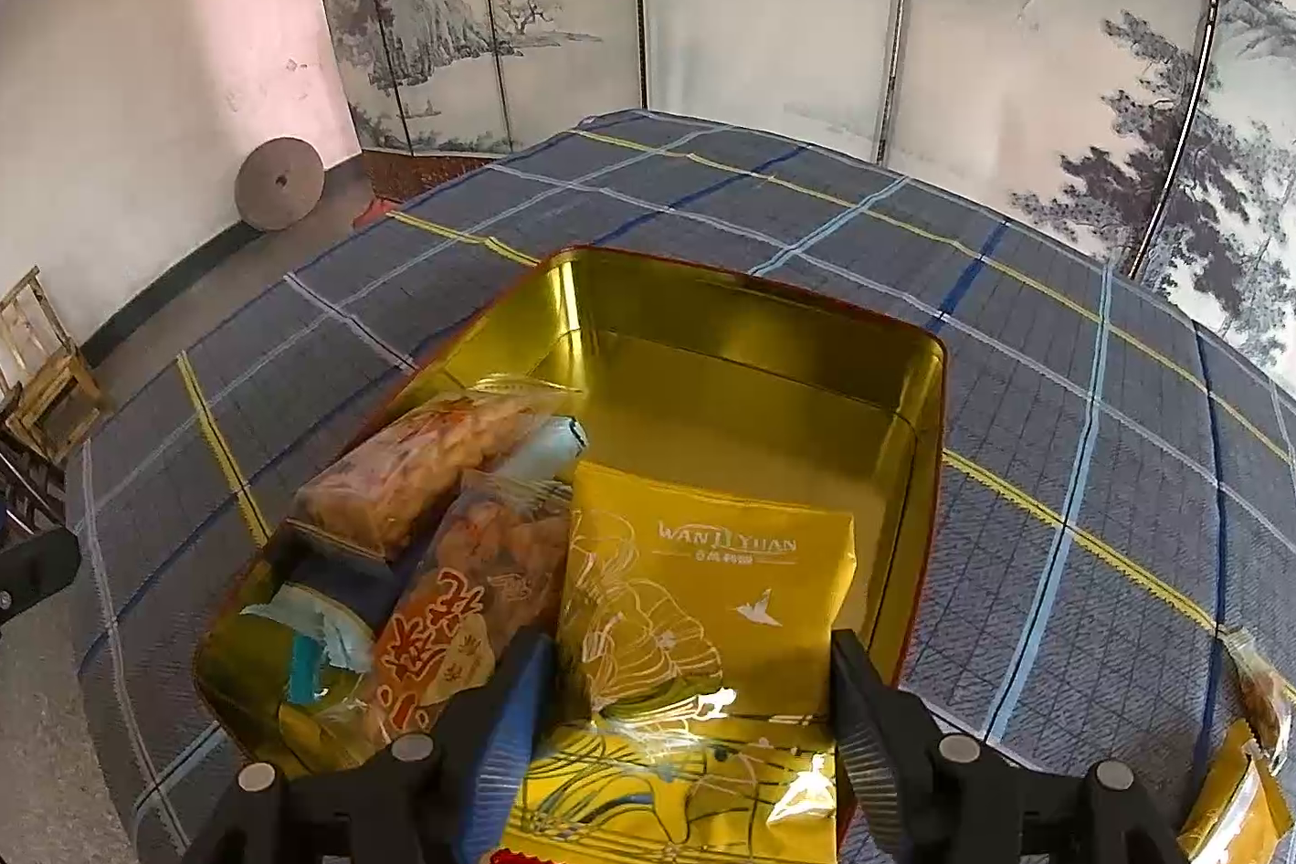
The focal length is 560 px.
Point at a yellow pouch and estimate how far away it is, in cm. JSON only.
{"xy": [700, 605], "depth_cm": 11.1}
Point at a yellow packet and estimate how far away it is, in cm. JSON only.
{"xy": [725, 818], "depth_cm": 9.0}
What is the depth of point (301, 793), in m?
0.060
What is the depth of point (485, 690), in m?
0.087
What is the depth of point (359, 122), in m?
1.497
